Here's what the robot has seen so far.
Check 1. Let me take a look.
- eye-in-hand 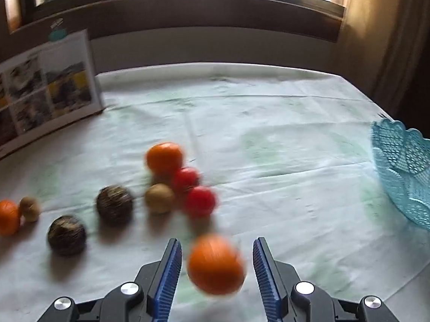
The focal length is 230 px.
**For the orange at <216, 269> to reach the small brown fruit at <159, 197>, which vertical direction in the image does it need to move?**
up

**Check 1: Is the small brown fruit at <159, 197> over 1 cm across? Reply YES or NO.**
YES

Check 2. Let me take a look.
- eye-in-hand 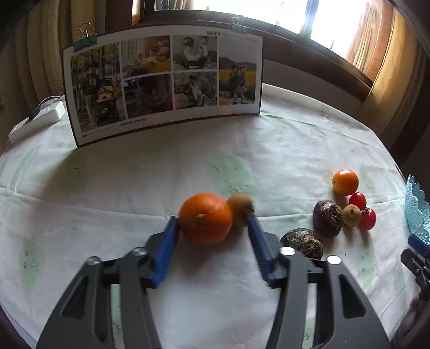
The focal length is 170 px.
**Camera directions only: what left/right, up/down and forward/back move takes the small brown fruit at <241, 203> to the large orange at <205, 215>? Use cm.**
2.6 cm left; 0.4 cm down; 2.1 cm back

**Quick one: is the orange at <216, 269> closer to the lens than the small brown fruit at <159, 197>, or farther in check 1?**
closer

